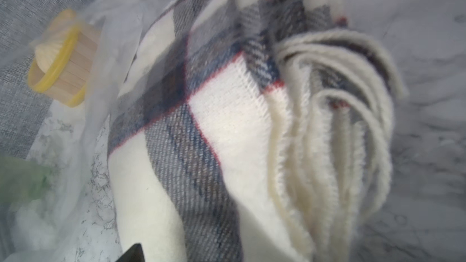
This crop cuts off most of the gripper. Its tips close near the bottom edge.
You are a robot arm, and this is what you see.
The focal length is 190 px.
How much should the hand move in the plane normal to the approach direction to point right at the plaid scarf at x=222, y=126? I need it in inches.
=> left by 0.1, up by 2.2
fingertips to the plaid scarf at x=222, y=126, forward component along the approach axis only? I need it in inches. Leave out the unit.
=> 1.1
